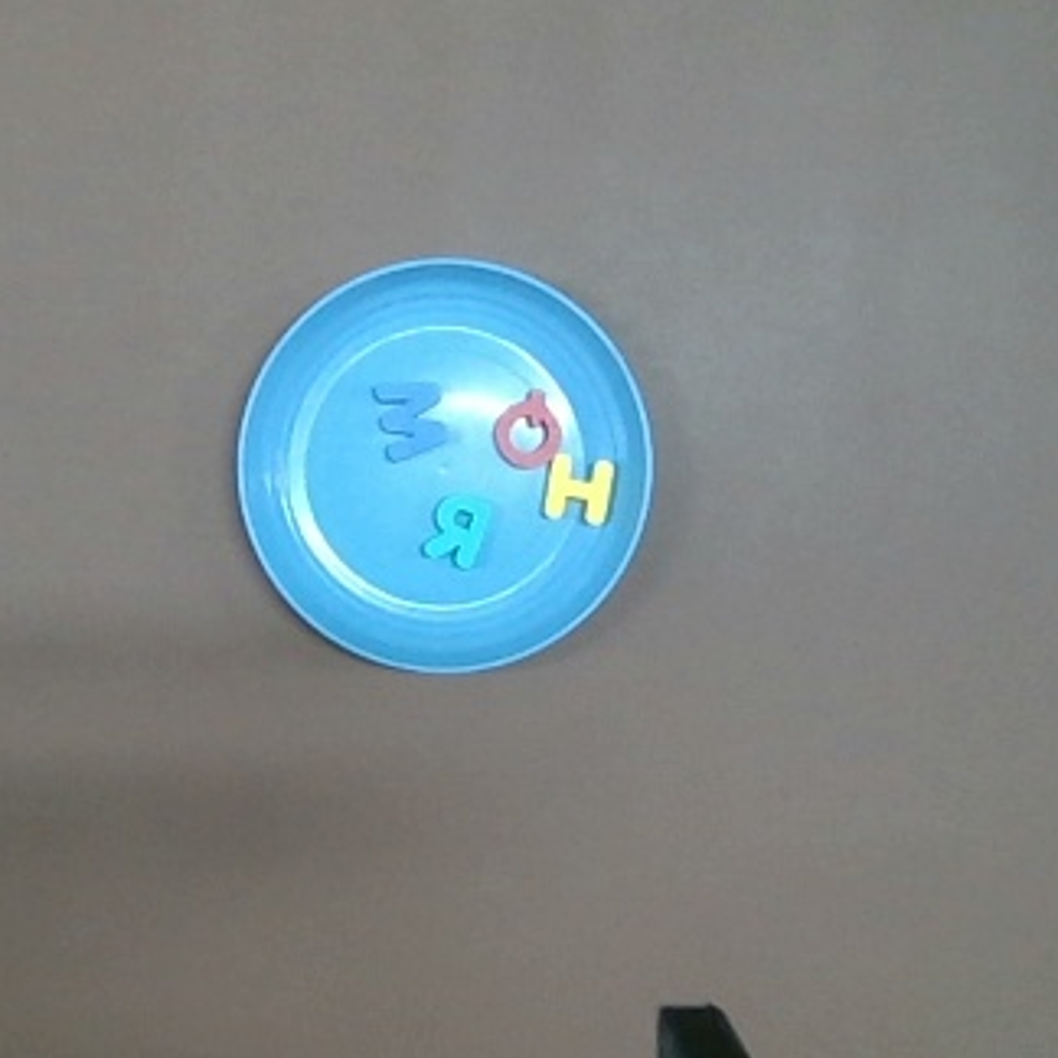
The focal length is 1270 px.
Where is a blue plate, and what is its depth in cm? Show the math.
Pixel: (448, 455)
Edges: (445, 259), (445, 671)
Span in the image = 671 - 259 = 412 px
True span: about 19.7 cm
Depth = focal length * true span / span in the image = 1270 * 19.7 / 412 = 60.7 cm
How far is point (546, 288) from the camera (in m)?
0.595
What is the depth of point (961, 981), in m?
0.634
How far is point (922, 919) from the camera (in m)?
0.632
